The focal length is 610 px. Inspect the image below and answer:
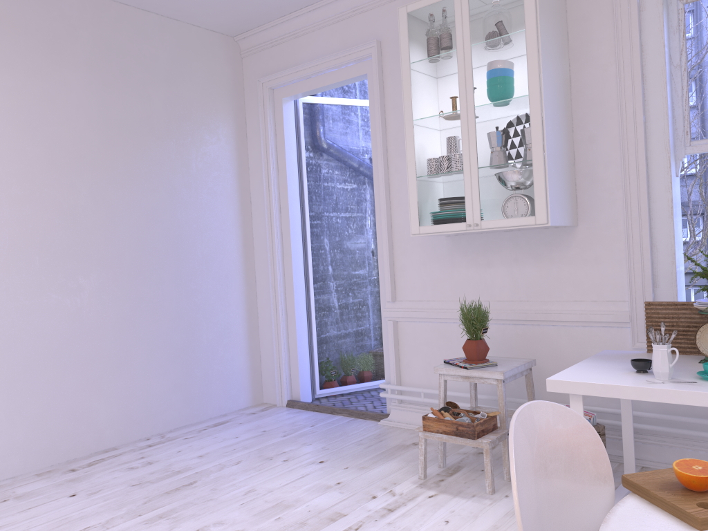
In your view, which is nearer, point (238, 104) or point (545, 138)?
point (545, 138)

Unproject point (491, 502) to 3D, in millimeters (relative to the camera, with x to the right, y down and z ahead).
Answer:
(621, 1067, 2762)

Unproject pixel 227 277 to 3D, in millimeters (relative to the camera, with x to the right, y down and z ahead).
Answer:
(-978, 93, 4727)

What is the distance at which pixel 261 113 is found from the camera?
4759mm

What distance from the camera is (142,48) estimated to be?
423 cm

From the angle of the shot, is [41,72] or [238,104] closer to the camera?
[41,72]

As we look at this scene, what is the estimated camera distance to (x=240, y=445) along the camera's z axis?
3.84 meters

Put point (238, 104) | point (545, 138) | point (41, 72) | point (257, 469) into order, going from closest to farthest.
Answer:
point (545, 138)
point (257, 469)
point (41, 72)
point (238, 104)

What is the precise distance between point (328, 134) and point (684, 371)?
335 centimetres

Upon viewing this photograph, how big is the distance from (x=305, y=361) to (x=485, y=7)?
287cm

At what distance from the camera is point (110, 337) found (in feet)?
13.0

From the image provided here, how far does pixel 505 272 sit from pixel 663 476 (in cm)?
236

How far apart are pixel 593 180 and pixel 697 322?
3.01 feet

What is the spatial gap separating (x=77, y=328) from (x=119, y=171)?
3.47 ft

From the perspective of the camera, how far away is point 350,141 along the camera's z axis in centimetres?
508

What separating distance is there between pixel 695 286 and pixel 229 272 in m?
4.44

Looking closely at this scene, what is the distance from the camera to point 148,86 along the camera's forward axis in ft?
14.0

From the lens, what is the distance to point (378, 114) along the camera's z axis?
4074 mm

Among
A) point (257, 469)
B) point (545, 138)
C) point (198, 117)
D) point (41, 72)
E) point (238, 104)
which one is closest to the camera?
point (545, 138)

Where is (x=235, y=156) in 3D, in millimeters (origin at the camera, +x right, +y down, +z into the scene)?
(-934, -858, 4832)

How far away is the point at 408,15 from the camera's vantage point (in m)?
3.45

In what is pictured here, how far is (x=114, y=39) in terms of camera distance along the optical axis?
13.3ft
